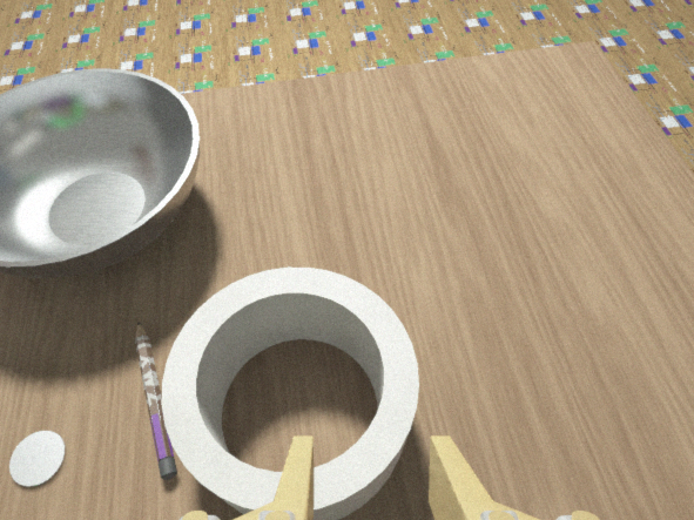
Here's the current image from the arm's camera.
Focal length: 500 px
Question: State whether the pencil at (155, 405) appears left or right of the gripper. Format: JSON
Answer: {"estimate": "left"}

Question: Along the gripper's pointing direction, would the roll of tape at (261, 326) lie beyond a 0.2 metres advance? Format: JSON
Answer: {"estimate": false}

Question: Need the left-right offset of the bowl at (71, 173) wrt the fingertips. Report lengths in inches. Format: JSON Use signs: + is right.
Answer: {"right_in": -7.2}

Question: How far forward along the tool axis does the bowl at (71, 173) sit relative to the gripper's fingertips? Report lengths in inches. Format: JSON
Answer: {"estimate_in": 8.2}

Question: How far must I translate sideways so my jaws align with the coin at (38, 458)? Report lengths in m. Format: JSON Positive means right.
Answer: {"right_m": -0.148}

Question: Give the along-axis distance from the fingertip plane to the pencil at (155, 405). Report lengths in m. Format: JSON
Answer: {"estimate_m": 0.103}

